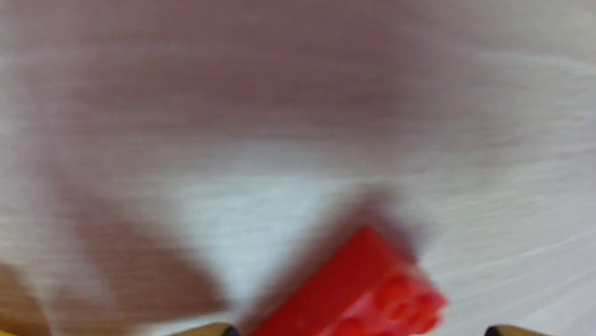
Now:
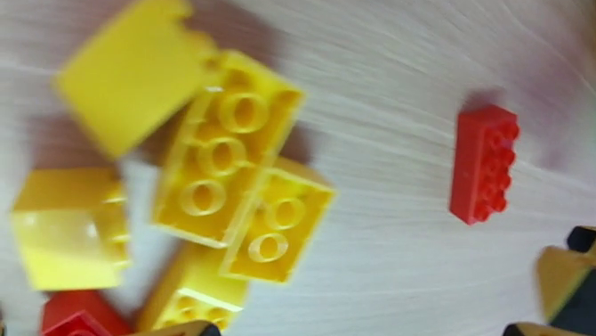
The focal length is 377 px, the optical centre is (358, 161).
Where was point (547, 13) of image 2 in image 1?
[548, 0]
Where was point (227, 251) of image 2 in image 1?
out of view
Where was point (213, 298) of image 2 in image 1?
out of view
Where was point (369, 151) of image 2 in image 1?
out of view
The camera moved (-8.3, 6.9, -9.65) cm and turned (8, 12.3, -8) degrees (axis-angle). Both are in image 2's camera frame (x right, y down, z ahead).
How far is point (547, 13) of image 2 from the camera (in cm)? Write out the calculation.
In image 1: (548, 0)
Lens distortion: too large to triangulate
Depth ≈ 20.6 cm
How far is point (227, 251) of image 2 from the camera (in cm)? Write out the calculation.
In image 1: out of view, so can't triangulate
Depth ≈ 13.0 cm
